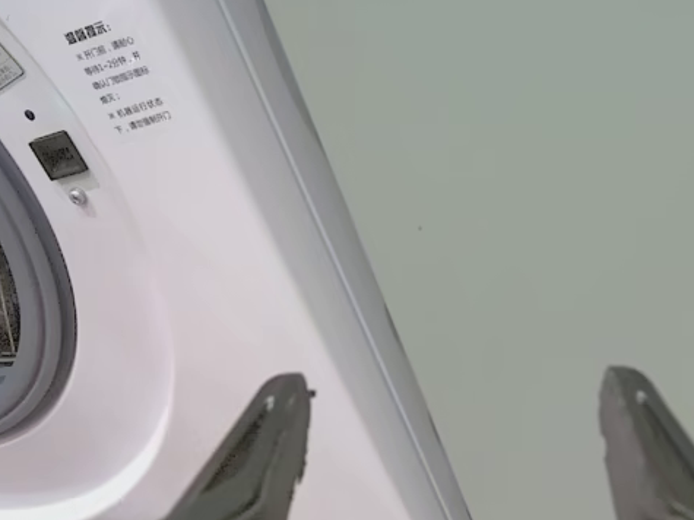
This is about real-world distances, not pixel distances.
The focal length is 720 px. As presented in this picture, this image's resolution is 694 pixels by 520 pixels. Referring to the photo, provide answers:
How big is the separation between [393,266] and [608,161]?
0.380ft

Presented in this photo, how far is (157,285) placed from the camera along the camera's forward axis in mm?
395

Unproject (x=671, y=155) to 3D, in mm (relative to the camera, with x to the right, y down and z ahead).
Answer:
(141, -45, 295)

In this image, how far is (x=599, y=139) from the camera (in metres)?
0.299

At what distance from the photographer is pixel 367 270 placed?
0.384m

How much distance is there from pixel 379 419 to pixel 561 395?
10.9 centimetres

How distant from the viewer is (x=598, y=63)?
282mm

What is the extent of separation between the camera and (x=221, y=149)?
33.5 centimetres

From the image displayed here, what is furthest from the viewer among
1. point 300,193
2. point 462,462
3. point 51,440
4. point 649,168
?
point 51,440

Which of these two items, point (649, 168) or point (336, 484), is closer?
point (649, 168)

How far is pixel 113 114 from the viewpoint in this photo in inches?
13.28

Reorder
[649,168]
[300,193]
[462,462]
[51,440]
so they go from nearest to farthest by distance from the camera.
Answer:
[649,168], [300,193], [462,462], [51,440]

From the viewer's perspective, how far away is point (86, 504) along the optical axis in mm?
527

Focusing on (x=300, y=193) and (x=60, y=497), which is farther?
(x=60, y=497)

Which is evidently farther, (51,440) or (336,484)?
(51,440)

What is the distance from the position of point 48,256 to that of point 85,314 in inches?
1.59

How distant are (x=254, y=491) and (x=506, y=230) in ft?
0.876

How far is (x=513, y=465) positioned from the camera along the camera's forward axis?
1.363 ft

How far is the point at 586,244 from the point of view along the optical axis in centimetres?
32.7

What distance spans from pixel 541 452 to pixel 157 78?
286 mm

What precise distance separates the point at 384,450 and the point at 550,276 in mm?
158

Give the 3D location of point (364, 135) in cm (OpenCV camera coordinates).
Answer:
(0.9, -5.5, 32.1)

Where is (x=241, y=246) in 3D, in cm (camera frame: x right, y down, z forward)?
(-5.0, -0.6, 36.2)
